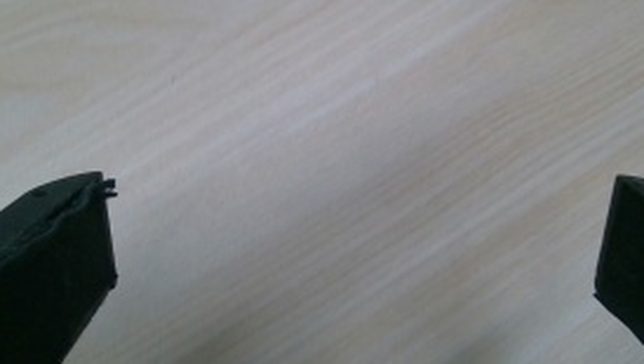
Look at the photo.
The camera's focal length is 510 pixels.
Given pixel (435, 135) and pixel (339, 339), return the one farther from the camera.
Pixel (435, 135)
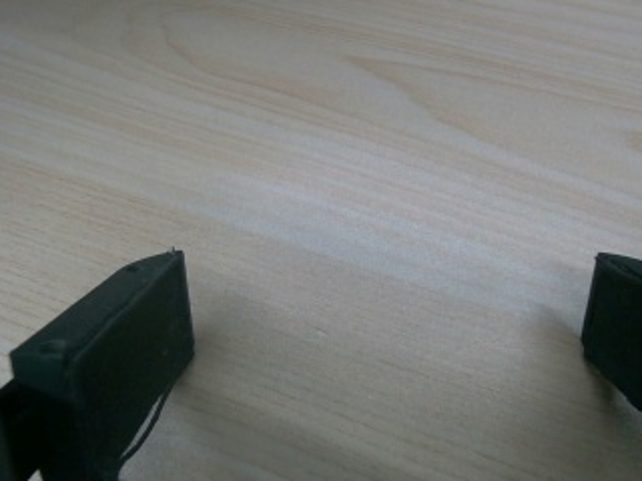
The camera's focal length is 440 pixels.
Given pixel (348, 43) and pixel (203, 345), return the one farther from the camera.
Pixel (348, 43)
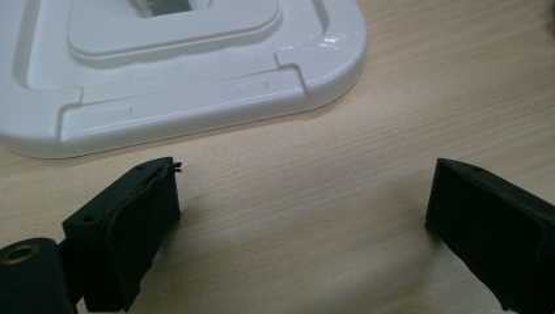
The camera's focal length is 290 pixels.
Given pixel (499, 16) and pixel (208, 131), return the one farther from the camera.
Pixel (499, 16)
